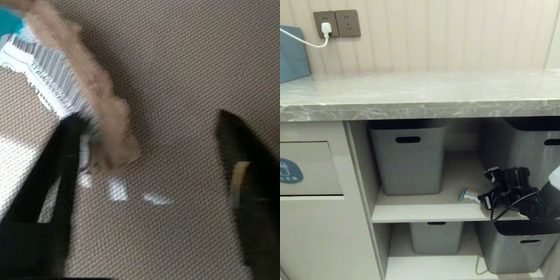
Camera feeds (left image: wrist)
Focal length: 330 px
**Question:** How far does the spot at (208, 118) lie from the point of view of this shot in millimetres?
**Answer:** 171

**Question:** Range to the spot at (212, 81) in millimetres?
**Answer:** 176

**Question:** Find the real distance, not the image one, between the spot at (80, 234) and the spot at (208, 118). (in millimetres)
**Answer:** 85

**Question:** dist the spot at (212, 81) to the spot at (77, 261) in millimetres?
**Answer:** 112

